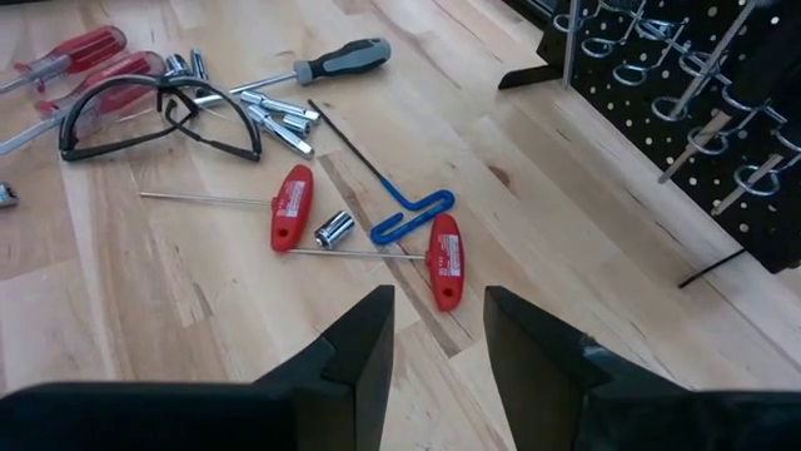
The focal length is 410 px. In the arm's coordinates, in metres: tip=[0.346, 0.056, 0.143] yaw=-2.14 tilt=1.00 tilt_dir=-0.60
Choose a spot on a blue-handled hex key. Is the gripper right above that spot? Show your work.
Blue-handled hex key: pixel (388, 232)
Where the gripper would land: (408, 418)
Gap right in the picture ≈ -0.015 m
Gap up in the picture ≈ 0.128 m
Picture right, in the arm's axes = (cos(yaw), sin(yaw)) = (cos(-2.14), sin(-2.14)) = (-0.539, -0.842)
Picture up, in the arm's axes = (-sin(yaw), cos(yaw)) = (0.842, -0.539)
Move = gap right × picture right + gap up × picture up = -0.015 × (-0.539, -0.842) + 0.128 × (0.842, -0.539) = (0.116, -0.056) m
Goal = tip + move = (0.346, 0.056) + (0.116, -0.056) = (0.462, 0.000) m
Distance to move = √(0.116² + (-0.056)²) = 0.129 m
Lined up (within 0.02 m)? 0.129 ≥ 0.02, so no
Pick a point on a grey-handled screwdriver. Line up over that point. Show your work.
Grey-handled screwdriver: pixel (363, 55)
Where the gripper would land: (408, 418)
Gap right in the picture ≈ -0.044 m
Gap up in the picture ≈ 0.325 m
Picture right, in the arm's axes = (cos(yaw), sin(yaw)) = (cos(-2.14), sin(-2.14)) = (-0.539, -0.842)
Picture up, in the arm's axes = (-sin(yaw), cos(yaw)) = (0.842, -0.539)
Move = gap right × picture right + gap up × picture up = -0.044 × (-0.539, -0.842) + 0.325 × (0.842, -0.539) = (0.297, -0.138) m
Goal = tip + move = (0.346, 0.056) + (0.297, -0.138) = (0.643, -0.082) m
Distance to move = √(0.297² + (-0.138)²) = 0.327 m
Lined up to begin with (within 0.02 m)? 0.327 ≥ 0.02, so no
